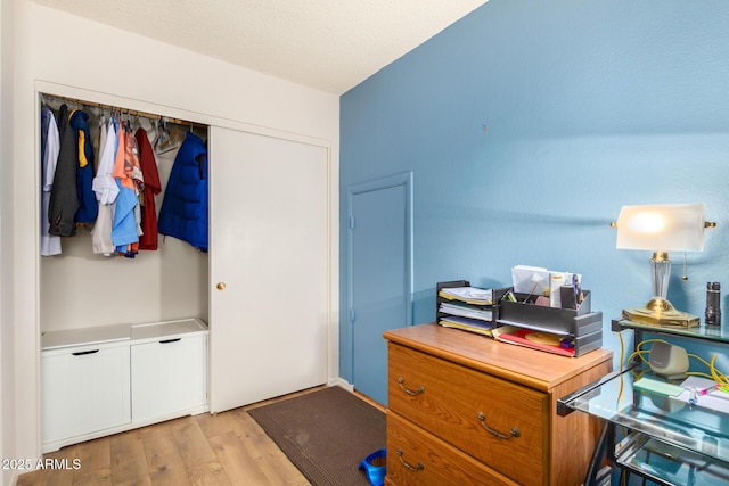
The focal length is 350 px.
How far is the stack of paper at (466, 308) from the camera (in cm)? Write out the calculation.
Edges: (437, 311), (493, 312)
True size ≈ 25.8 cm
Size in the image = √((493 − 437)² + (312 − 311)²) = 56 px
Distance from the camera = focal length × true size ÷ size in the image = 350 × 25.8 ÷ 56 = 161.2 cm
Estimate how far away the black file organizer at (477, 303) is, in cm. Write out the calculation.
Edges: (435, 286), (509, 290)
True size ≈ 32.5 cm
Size in the image = √((509 − 435)² + (290 − 286)²) = 74 px
Distance from the camera = focal length × true size ÷ size in the image = 350 × 32.5 ÷ 74 = 153.7 cm
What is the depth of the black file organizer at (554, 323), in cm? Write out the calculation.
Edges: (495, 322), (603, 322)
True size ≈ 40.4 cm
Size in the image = 603 − 495 = 108 px
Distance from the camera = focal length × true size ÷ size in the image = 350 × 40.4 ÷ 108 = 130.9 cm
